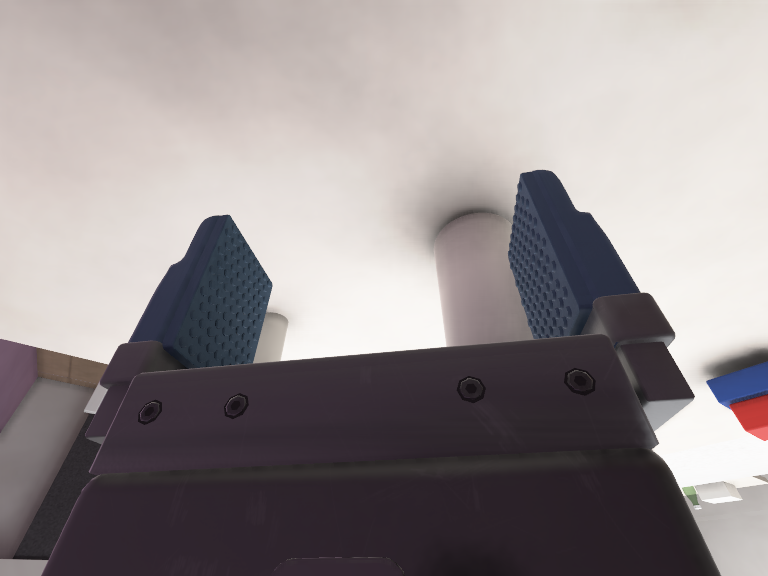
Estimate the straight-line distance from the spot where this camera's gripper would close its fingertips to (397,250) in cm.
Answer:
10.9

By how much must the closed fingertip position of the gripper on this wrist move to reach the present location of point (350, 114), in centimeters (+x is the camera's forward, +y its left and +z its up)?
(3.9, 1.4, 6.3)

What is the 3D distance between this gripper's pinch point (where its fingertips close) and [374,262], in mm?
117

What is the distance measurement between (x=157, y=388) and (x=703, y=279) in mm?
337

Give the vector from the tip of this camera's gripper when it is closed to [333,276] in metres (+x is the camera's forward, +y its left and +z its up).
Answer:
(0.127, 0.034, -0.010)

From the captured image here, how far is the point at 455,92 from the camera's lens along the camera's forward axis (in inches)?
6.38

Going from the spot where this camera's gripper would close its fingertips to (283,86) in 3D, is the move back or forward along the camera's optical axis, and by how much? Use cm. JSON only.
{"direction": "forward", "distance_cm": 3.0}

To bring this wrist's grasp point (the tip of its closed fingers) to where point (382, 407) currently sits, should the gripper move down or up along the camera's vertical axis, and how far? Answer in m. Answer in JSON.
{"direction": "down", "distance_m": 0.039}

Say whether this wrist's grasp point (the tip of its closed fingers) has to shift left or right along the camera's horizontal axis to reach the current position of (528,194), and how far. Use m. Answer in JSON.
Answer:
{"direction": "right", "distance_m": 0.044}

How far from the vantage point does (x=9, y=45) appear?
148mm

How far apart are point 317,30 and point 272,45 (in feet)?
0.066

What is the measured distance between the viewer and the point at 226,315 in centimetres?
11.2

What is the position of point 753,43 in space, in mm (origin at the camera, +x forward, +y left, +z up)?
(148, -152, 101)

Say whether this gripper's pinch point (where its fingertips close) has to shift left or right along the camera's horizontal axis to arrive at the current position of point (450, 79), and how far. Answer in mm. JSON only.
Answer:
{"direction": "right", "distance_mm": 32}

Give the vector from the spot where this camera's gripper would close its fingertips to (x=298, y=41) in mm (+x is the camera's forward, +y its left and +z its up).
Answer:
(17, 33, 82)

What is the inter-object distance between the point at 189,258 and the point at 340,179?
0.108 metres

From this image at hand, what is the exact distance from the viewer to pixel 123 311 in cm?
28.9

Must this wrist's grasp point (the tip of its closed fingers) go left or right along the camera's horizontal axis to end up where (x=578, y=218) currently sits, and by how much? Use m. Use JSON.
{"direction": "right", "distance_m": 0.053}

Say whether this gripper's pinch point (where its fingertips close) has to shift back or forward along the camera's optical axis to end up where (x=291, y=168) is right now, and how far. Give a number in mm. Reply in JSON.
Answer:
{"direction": "forward", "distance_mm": 61}

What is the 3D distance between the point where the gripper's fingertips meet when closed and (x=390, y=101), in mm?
76
